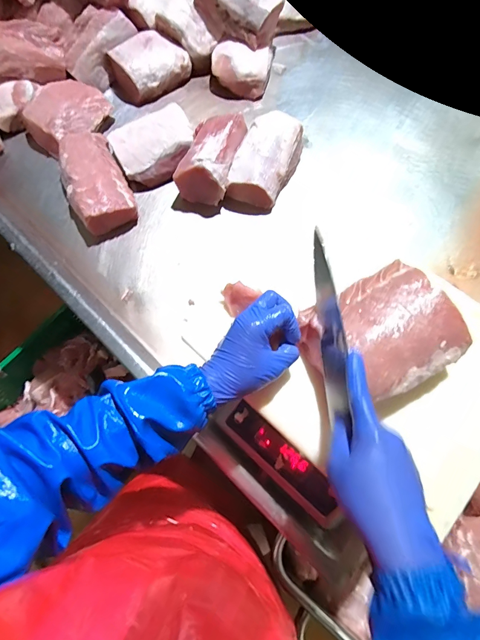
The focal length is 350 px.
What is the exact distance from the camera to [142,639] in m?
0.193

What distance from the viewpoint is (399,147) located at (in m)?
0.720

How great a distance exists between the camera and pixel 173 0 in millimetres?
722

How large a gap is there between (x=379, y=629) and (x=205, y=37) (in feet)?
3.186

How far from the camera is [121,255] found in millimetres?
651

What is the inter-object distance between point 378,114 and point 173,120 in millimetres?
426

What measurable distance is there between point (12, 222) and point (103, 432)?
51.2 cm

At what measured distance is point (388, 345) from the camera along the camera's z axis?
0.386m

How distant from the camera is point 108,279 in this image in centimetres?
63.1

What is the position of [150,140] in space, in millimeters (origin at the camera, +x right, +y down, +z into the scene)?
(-166, -334, 656)

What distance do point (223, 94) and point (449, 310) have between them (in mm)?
681

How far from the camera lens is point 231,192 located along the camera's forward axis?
0.653m

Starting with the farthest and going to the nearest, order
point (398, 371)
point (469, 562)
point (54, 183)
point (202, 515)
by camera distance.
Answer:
point (54, 183) → point (469, 562) → point (202, 515) → point (398, 371)

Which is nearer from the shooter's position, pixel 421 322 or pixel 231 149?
pixel 421 322

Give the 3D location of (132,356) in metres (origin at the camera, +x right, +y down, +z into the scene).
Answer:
(-0.171, 0.058, 0.560)

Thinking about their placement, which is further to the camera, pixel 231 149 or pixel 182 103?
pixel 182 103

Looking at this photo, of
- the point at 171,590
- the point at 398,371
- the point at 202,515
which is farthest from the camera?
the point at 202,515

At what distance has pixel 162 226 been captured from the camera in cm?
66.9

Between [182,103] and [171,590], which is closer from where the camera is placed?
[171,590]

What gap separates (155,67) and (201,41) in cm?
11.4

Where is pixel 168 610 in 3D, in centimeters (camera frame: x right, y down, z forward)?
(-4.6, 18.4, 22.4)

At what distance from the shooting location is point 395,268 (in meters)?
0.432

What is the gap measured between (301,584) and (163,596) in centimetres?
57.3
